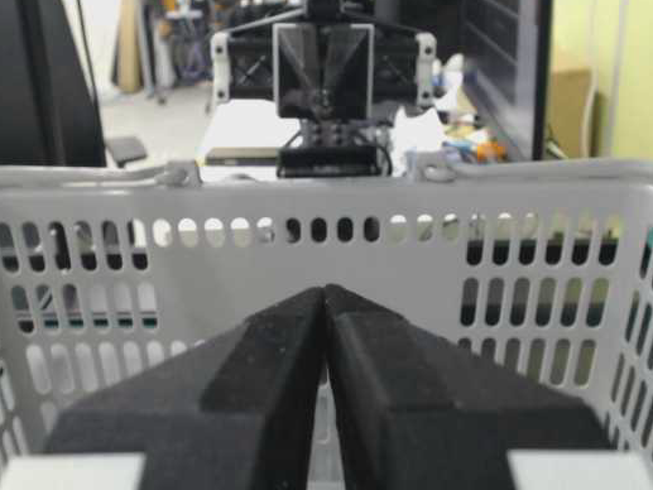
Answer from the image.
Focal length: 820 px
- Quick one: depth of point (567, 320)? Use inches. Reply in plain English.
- The range from the camera to point (567, 320) is 16.6 in.
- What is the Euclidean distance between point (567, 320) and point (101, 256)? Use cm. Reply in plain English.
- Taking depth into account, point (567, 320) and point (101, 256) are 23.6 cm apart.
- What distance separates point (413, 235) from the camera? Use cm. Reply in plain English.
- Point (413, 235) lies at roughly 38.8 cm from the camera.
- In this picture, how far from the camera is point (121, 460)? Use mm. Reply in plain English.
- Looking through the camera, point (121, 460) is about 78 mm away.
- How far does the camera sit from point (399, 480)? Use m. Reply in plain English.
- Point (399, 480) sits 0.078 m from the camera.
